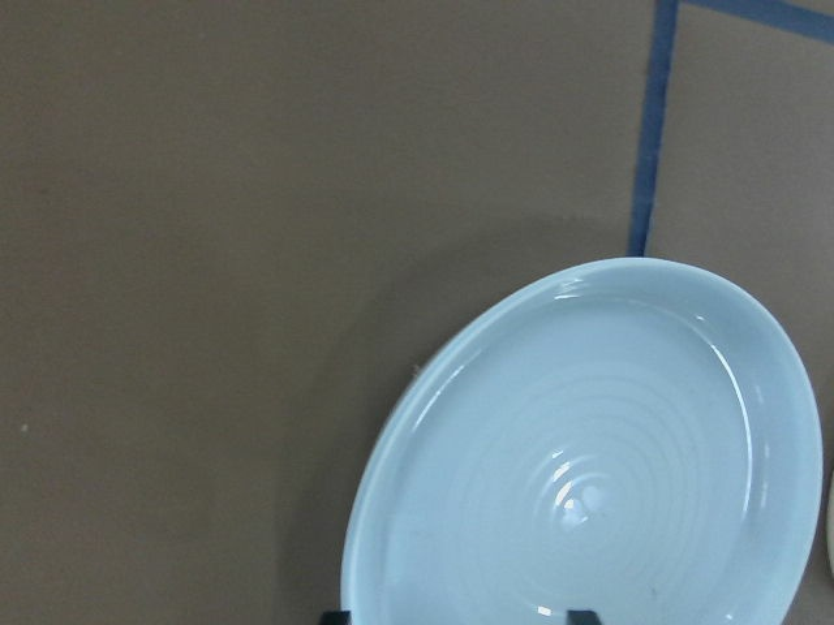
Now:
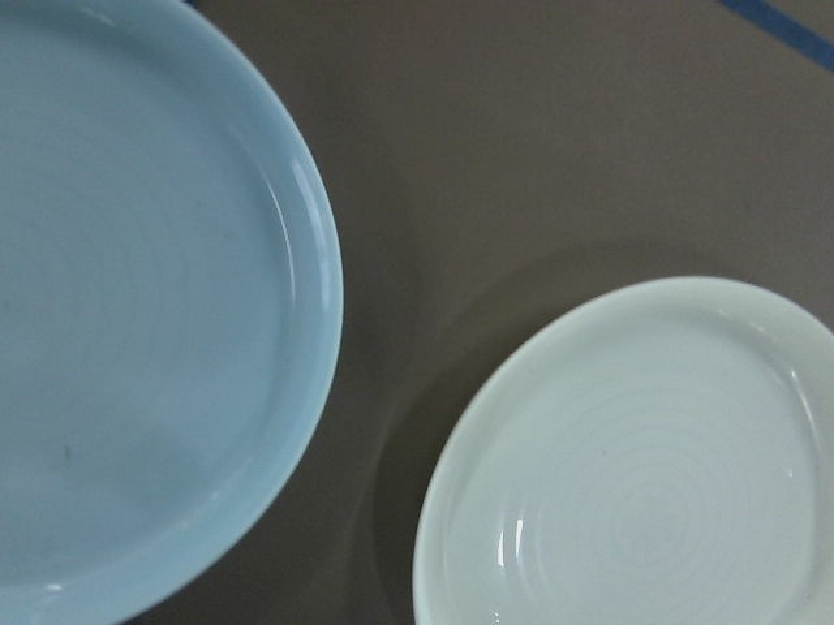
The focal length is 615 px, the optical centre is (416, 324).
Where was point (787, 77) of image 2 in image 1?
out of view
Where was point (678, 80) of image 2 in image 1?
out of view
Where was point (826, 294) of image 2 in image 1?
out of view
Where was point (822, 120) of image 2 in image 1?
out of view
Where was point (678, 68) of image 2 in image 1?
out of view
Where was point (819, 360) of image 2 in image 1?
out of view
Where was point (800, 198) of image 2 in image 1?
out of view
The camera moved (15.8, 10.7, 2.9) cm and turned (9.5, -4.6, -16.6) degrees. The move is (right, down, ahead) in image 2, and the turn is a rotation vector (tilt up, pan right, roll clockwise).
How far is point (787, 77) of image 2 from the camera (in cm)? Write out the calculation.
Match in image 1: out of view, so can't triangulate
Depth ≈ 27.0 cm
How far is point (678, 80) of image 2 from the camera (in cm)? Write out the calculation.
Match in image 1: out of view, so can't triangulate
Depth ≈ 25.5 cm
